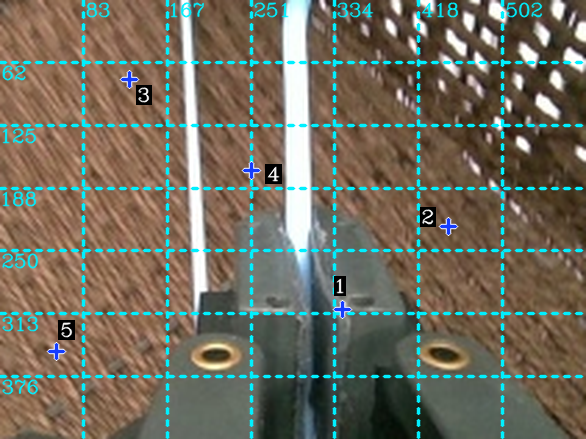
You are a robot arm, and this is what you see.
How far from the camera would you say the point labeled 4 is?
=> 0.237 m
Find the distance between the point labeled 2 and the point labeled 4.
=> 0.077 m
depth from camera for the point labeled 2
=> 0.226 m
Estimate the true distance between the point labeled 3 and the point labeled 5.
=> 0.119 m
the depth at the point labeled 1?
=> 0.078 m
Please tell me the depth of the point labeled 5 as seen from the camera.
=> 0.208 m
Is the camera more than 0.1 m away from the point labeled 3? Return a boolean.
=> true
